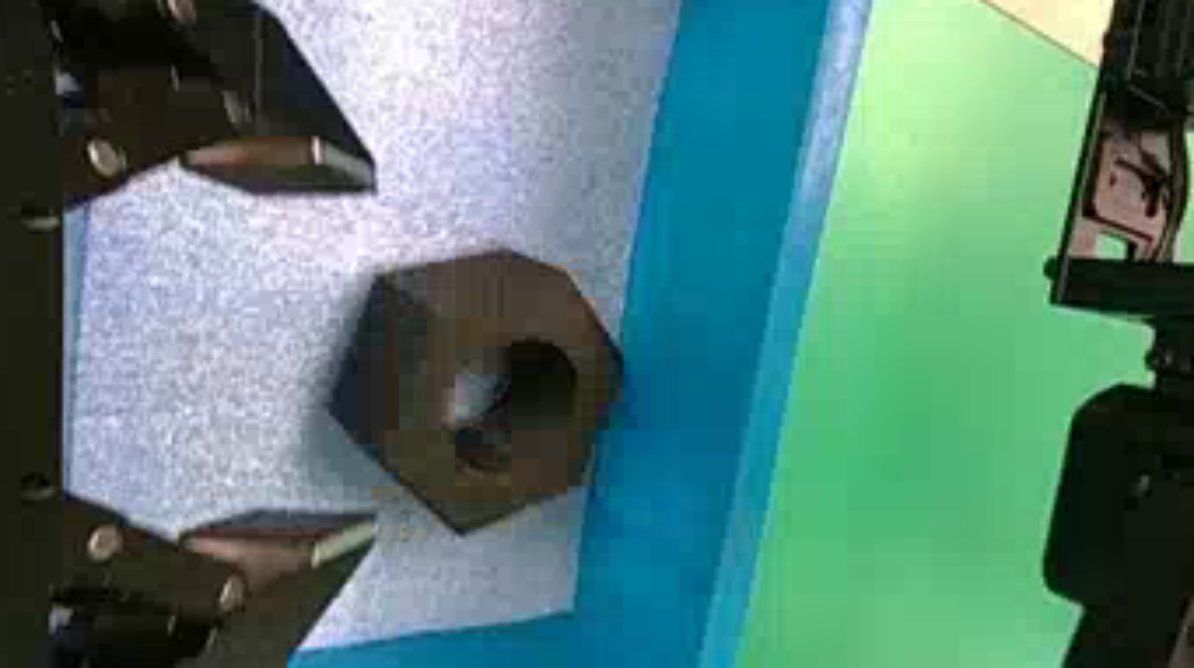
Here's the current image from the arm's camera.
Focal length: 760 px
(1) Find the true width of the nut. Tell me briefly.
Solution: About 11.1 centimeters, judging by the image.
